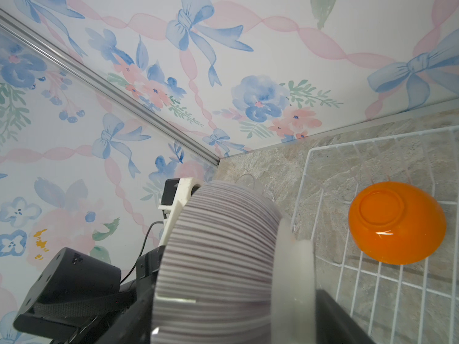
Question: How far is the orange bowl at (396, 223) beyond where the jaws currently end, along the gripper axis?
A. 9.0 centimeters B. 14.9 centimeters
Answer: B

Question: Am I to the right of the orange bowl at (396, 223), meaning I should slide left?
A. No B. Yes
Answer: A

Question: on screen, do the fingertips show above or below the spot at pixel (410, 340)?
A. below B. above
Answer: B

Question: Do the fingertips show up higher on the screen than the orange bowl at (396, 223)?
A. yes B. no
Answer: B

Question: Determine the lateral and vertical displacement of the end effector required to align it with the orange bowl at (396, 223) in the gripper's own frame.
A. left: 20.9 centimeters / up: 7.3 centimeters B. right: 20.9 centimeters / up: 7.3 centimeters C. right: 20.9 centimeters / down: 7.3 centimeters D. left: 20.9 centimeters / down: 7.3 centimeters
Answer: C

